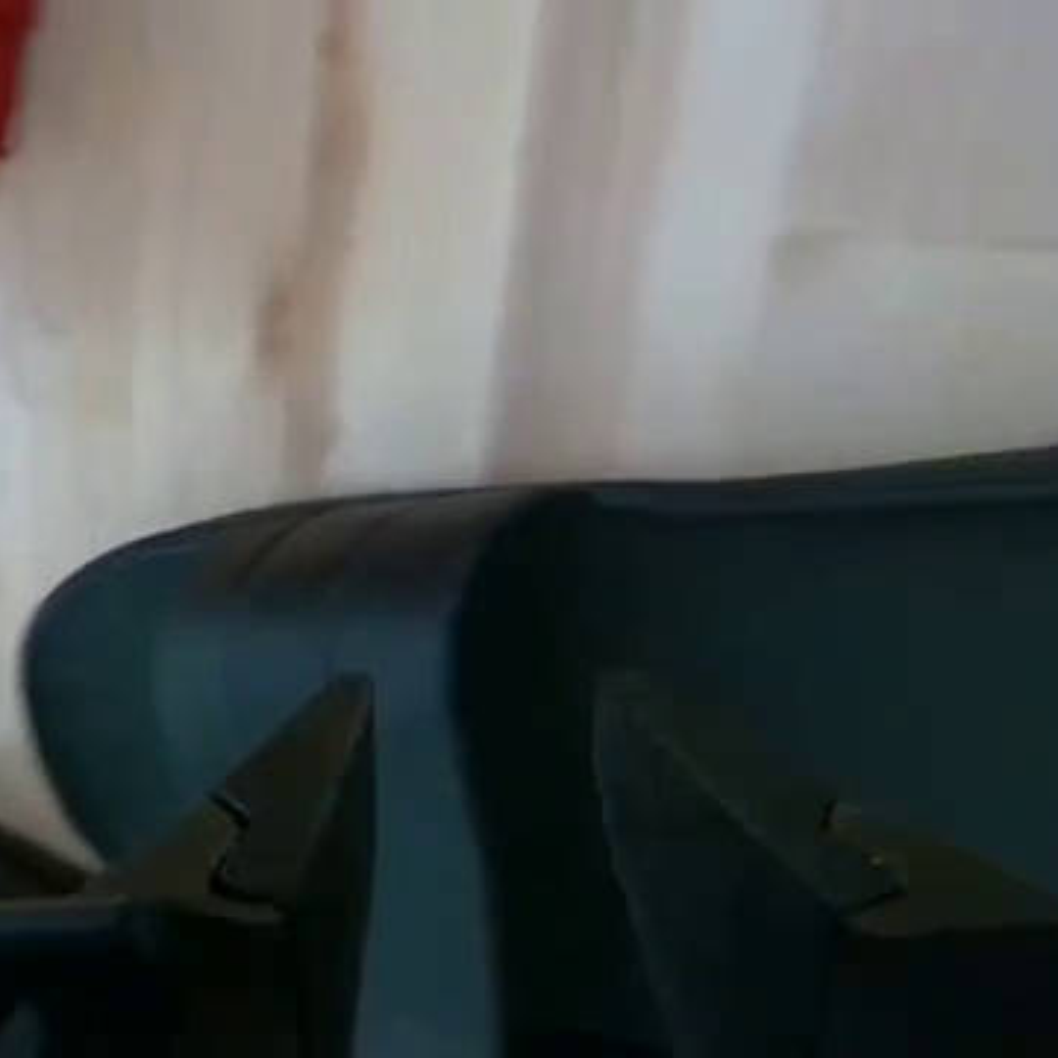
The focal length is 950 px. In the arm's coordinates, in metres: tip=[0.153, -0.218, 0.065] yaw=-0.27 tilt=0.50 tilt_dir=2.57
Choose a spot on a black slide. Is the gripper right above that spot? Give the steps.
Black slide: at (1009, 633)
Where the gripper would land: (611, 597)
Offset right in the picture ≈ 0.056 m
Offset up in the picture ≈ -0.001 m
Picture right, in the arm's axes = (cos(yaw), sin(yaw)) = (cos(-0.27), sin(-0.27)) = (0.964, -0.267)
Picture up, in the arm's axes = (-sin(yaw), cos(yaw)) = (0.267, 0.964)
Move = offset right × picture right + offset up × picture up = 0.056 × (0.964, -0.267) + (-0.001) × (0.267, 0.964) = (0.054, -0.016) m
Goal = tip + move = (0.153, -0.218) + (0.054, -0.016) = (0.207, -0.234) m
Distance to move = √(0.054² + (-0.016)²) = 0.056 m
Lined up (within 0.02 m)? 0.056 ≥ 0.02, so no
